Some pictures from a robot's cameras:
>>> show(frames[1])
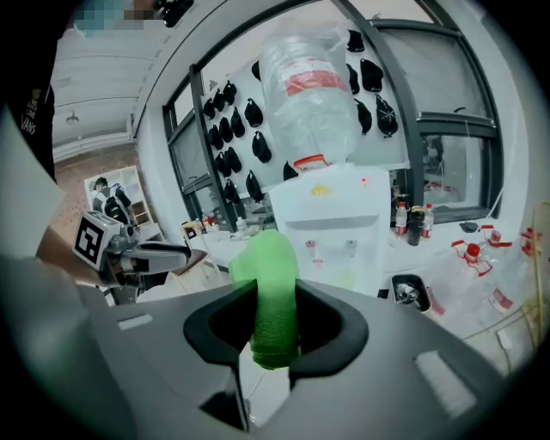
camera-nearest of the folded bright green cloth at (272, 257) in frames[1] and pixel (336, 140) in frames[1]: The folded bright green cloth at (272, 257) in frames[1]
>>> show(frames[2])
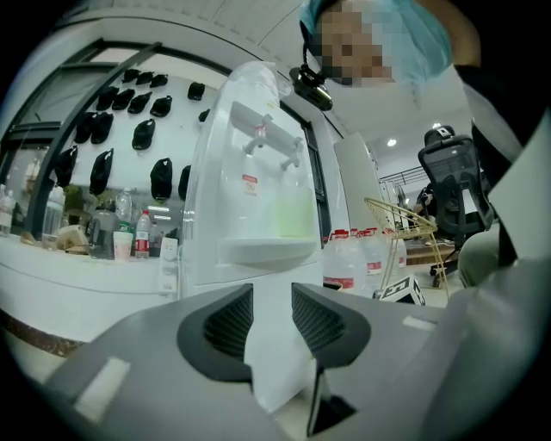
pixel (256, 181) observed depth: 26.2 cm
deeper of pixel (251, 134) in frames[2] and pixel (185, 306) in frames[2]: Pixel (251, 134) in frames[2]
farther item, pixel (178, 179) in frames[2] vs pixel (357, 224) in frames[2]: Pixel (357, 224) in frames[2]
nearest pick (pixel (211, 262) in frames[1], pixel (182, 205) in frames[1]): Pixel (211, 262) in frames[1]
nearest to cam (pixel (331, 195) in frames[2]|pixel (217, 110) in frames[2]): Pixel (217, 110) in frames[2]
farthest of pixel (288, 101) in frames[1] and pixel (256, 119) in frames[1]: Pixel (256, 119) in frames[1]
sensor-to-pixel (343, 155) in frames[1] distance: 30.1 cm
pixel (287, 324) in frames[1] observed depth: 8.4 cm
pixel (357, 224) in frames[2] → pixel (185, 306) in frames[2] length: 167.4 cm
